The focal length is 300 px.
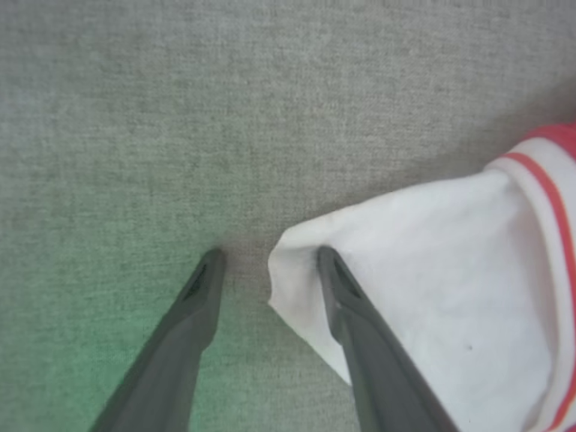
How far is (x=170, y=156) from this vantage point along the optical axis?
85 millimetres

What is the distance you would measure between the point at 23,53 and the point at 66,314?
7.7 cm

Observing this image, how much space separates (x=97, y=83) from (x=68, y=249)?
4.9cm

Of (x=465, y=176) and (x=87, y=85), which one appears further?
(x=465, y=176)

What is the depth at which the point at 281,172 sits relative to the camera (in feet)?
0.30

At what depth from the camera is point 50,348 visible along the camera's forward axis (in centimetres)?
8.6

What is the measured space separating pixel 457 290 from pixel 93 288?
0.12 metres

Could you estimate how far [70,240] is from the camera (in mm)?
83

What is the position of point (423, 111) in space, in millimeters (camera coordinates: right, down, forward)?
(45, -34, 97)

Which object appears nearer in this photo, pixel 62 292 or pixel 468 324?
pixel 62 292

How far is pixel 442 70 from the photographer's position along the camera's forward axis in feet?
0.32

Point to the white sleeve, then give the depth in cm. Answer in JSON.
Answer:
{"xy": [434, 270], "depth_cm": 10.2}

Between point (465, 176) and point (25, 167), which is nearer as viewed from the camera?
point (25, 167)

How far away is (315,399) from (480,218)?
3.35 inches

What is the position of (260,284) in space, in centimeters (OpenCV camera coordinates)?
(-0.9, 2.2, 9.6)

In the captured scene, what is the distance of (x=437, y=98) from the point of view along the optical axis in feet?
0.32

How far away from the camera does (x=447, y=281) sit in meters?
0.10

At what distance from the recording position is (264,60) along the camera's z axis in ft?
0.28
